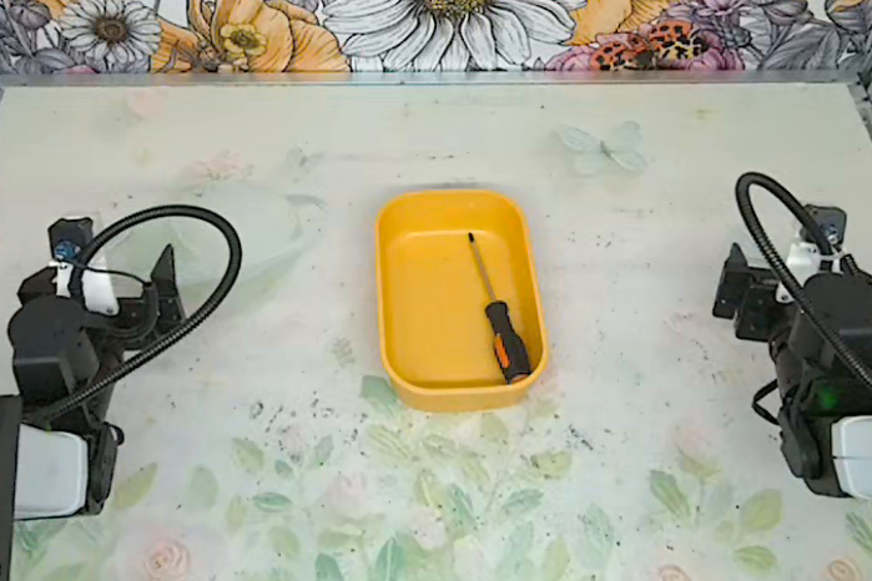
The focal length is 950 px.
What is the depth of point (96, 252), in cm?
79.0
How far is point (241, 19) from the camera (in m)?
1.208
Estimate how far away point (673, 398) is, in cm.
95.4
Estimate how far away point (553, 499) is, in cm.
89.3
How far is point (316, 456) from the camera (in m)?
0.917
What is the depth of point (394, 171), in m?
1.139
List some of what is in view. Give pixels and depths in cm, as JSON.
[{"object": "orange black screwdriver", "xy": [514, 365], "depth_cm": 94.9}, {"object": "yellow plastic bin", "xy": [436, 340], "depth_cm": 98.4}]
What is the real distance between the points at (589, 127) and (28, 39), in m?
0.734
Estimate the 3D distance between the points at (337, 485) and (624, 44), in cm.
68.7
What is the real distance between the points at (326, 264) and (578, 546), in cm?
38.8
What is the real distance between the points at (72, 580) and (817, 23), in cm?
107.2
